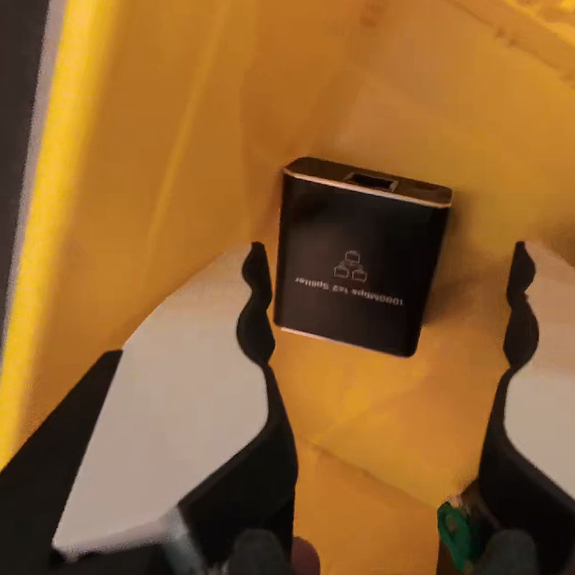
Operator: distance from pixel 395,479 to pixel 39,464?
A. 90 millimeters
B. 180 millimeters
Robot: B
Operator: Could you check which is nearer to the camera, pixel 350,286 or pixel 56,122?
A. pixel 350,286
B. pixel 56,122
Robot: B
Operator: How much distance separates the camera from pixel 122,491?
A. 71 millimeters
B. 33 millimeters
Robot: A
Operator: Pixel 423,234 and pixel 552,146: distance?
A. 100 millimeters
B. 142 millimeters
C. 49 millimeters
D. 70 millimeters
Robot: C
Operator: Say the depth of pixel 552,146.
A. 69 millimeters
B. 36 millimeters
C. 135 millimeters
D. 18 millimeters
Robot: C
